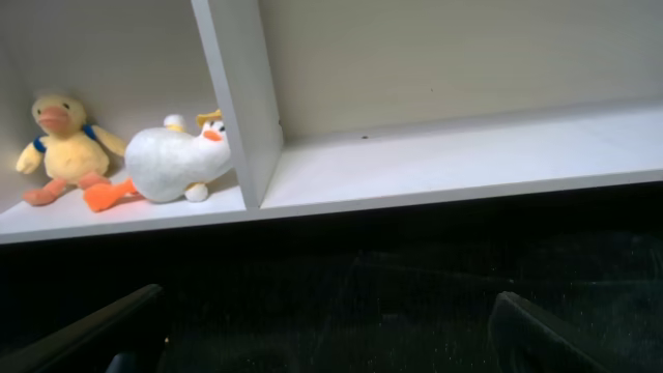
What's the approach-axis offset to the yellow duck plush at <69, 150> from the fingertips?
0.291 m
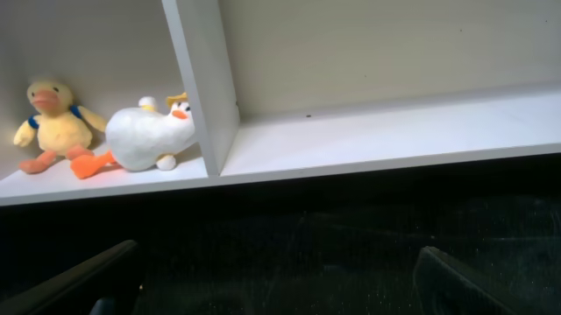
What's the approach-axis offset to the yellow duck plush at <59, 126> from the fingertips?
0.292 m
